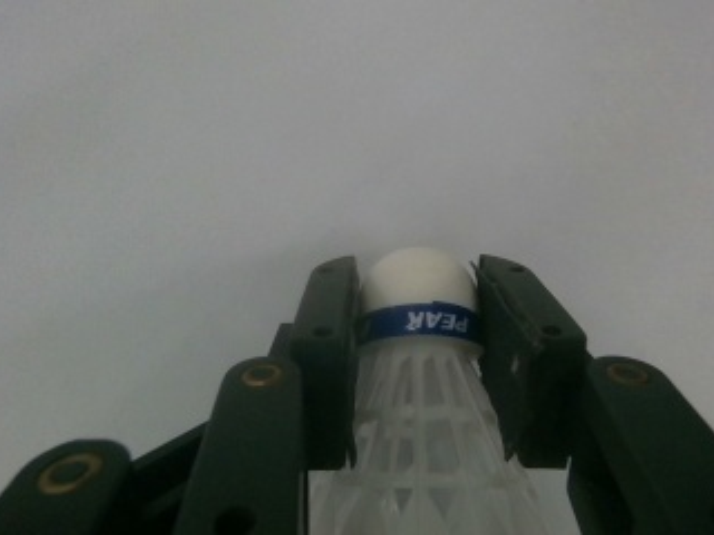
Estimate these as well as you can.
Check: the white shuttlecock near (422, 368) nearer than 6 centimeters to camera? no
Check: the spot at pixel (516, 288) nearer than 7 centimeters to camera? no
Check: the spot at pixel (90, 315) nearer than 6 centimeters to camera? no
Check: the spot at pixel (170, 103) nearer than 5 centimeters to camera? no
